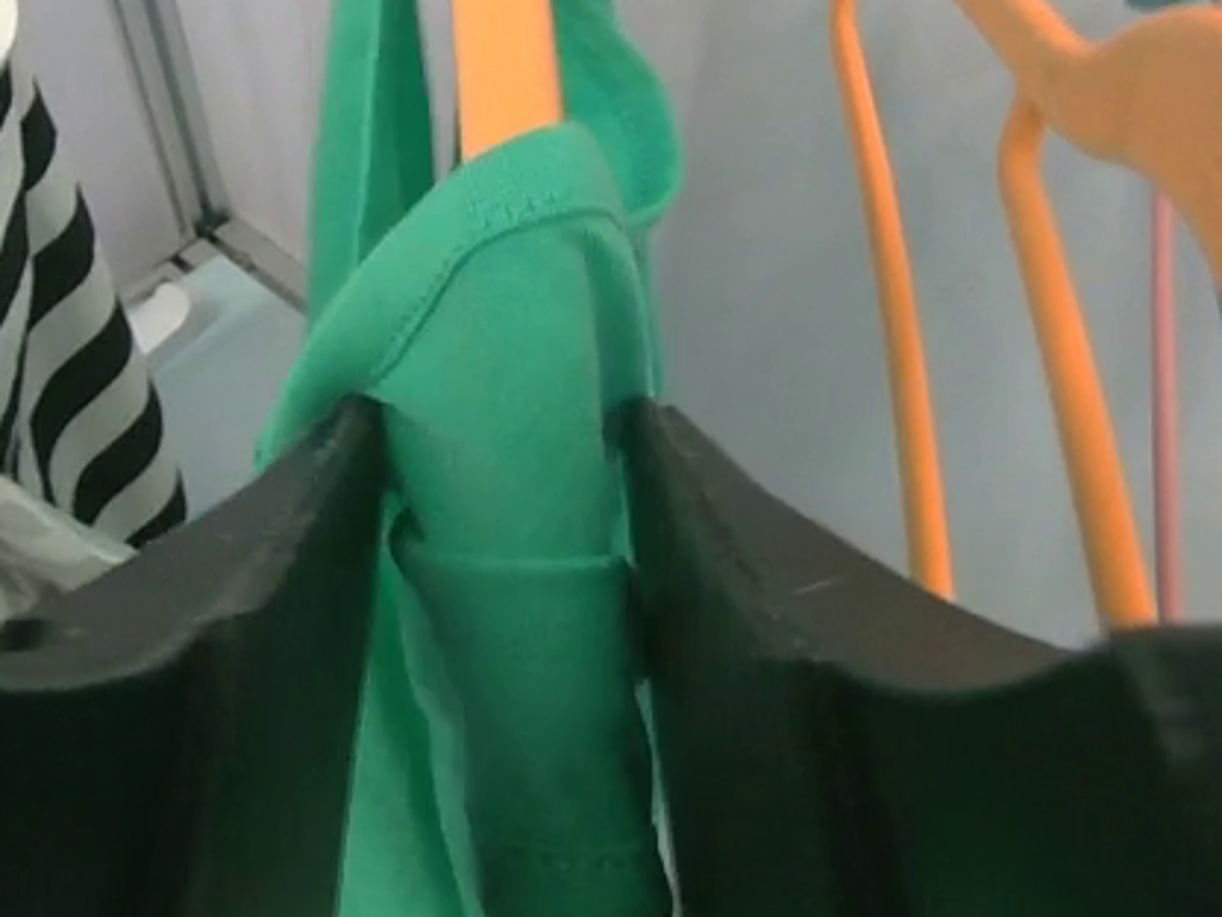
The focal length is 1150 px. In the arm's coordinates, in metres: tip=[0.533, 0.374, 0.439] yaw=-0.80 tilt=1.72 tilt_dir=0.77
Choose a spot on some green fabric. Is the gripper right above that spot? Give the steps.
Green fabric: at (483, 292)
Going straight down, the gripper lands at: (503, 421)
Gap right in the picture ~ -0.001 m
Gap up in the picture ~ -0.001 m
Picture right, in the arm's axes = (cos(yaw), sin(yaw)) = (cos(-0.80), sin(-0.80)) = (0.697, -0.717)
Picture up, in the arm's axes = (-sin(yaw), cos(yaw)) = (0.717, 0.697)
Move = gap right * picture right + gap up * picture up = -0.001 * (0.697, -0.717) + (-0.001) * (0.717, 0.697) = (-0.001, 0.000) m
Target = tip + move = (0.533, 0.374) + (-0.001, 0.000) = (0.532, 0.374) m
Length of the move = sqrt((-0.001)**2 + 0.000**2) = 0.001 m
Lined up (within 0.02 m)? 0.001 < 0.02, so yes
